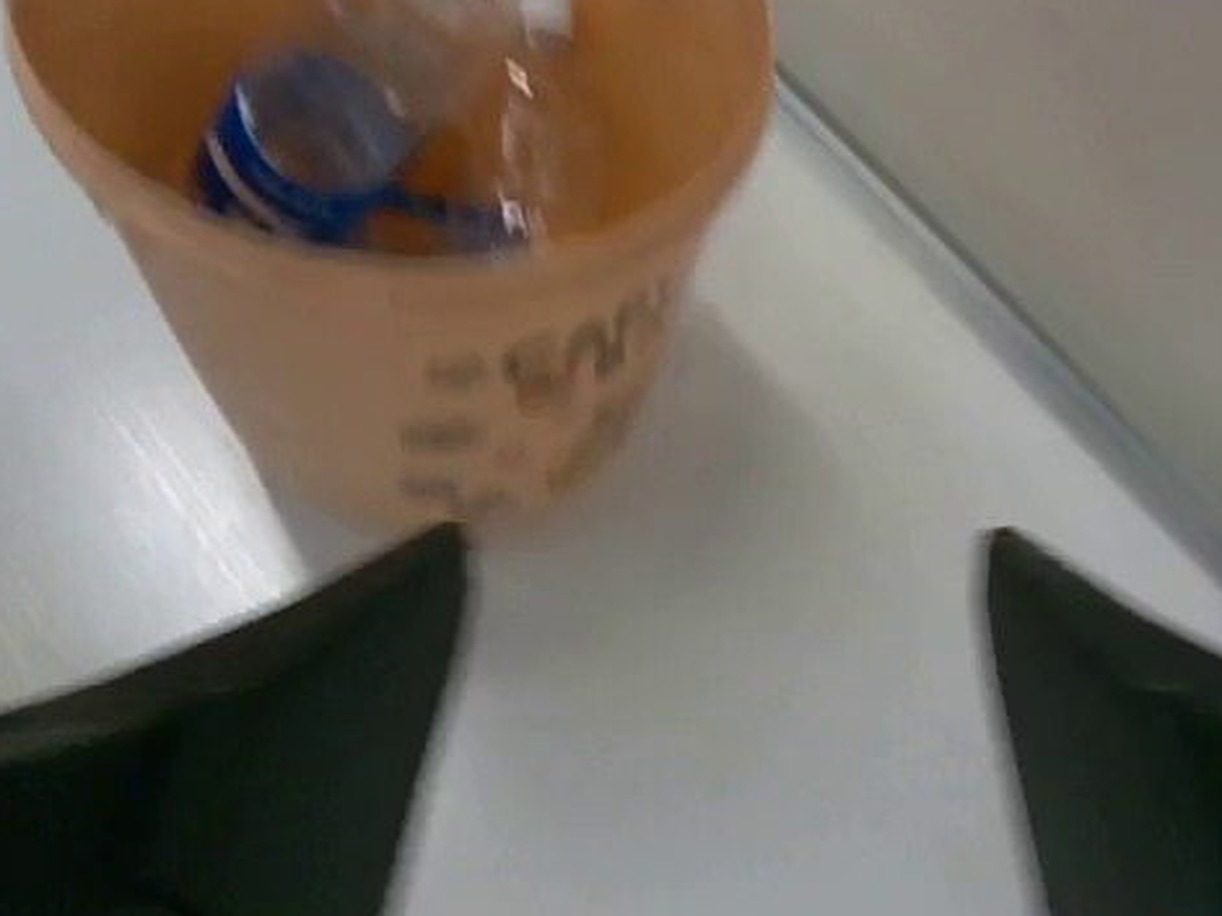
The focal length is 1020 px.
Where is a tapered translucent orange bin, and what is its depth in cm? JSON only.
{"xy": [400, 387], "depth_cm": 33.7}
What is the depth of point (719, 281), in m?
0.588
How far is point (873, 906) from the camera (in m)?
0.452
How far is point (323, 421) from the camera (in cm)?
37.1
